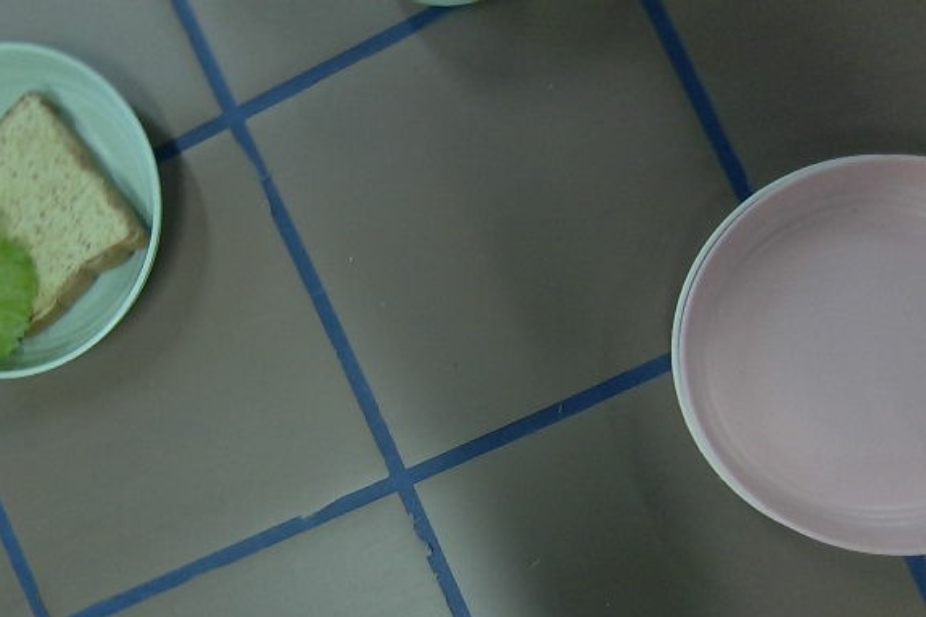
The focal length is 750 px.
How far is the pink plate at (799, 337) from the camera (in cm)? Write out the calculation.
Actual size ≈ 18.5 cm
Edges: (799, 171), (799, 530)
Size in the image = 530 - 171 = 359 px
Distance = focal length · actual size / size in the image = 750 · 18.5 / 359 = 38.6 cm
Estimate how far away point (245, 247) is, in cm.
44.6
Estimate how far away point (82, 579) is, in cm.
45.9
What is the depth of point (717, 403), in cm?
40.3
